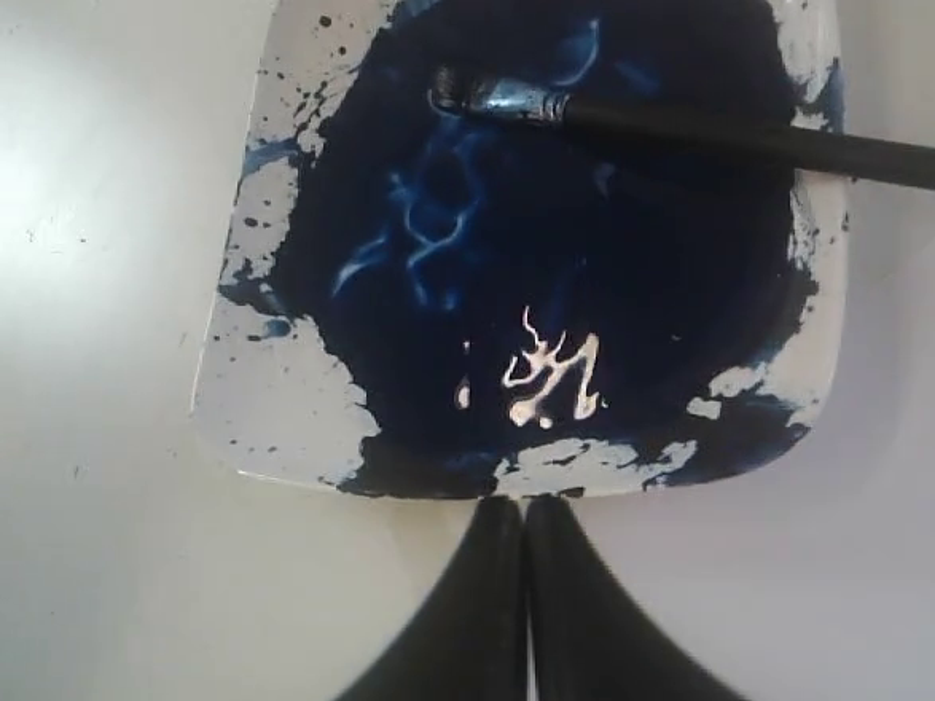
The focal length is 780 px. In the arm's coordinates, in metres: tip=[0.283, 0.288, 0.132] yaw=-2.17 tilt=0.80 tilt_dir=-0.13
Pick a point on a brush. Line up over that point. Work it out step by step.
Brush: at (719, 140)
Going straight down, the gripper lands at: (687, 598)
Error right in the image: about 0.022 m
Error up in the image: about 0.143 m
Image right, in the arm's axes = (cos(yaw), sin(yaw)) = (cos(-2.17), sin(-2.17)) = (-0.564, -0.826)
Image up, in the arm's axes = (-sin(yaw), cos(yaw)) = (0.826, -0.564)
Move = error right * image right + error up * image up = 0.022 * (-0.564, -0.826) + 0.143 * (0.826, -0.564) = (0.106, -0.099) m
Goal = tip + move = (0.283, 0.288) + (0.106, -0.099) = (0.389, 0.189) m
Distance to move = sqrt(0.106^2 + (-0.099)^2) = 0.145 m
Already lined up (within 0.02 m)? 0.145 >= 0.02, so no
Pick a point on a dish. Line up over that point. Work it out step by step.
Dish: at (254, 400)
Going straight down, the gripper lands at: (687, 598)
Error right in the image: about -0.166 m
Error up in the image: about 0.075 m
Image right, in the arm's axes = (cos(yaw), sin(yaw)) = (cos(-2.17), sin(-2.17)) = (-0.564, -0.826)
Image up, in the arm's axes = (-sin(yaw), cos(yaw)) = (0.826, -0.564)
Move = error right * image right + error up * image up = -0.166 * (-0.564, -0.826) + 0.075 * (0.826, -0.564) = (0.156, 0.095) m
Goal = tip + move = (0.283, 0.288) + (0.156, 0.095) = (0.439, 0.383) m
Distance to move = sqrt(0.156^2 + 0.095^2) = 0.183 m
Already lined up (within 0.02 m)? 0.183 >= 0.02, so no
